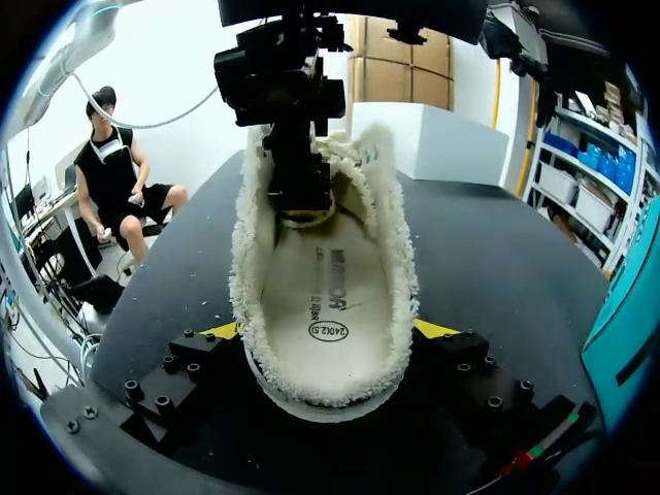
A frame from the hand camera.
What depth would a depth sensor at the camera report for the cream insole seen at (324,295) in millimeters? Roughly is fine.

114 mm

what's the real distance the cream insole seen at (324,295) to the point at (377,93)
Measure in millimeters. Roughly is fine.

1479 mm

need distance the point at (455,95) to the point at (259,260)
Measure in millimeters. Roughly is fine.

1881 mm

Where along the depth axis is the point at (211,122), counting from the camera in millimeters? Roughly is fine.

1155 mm

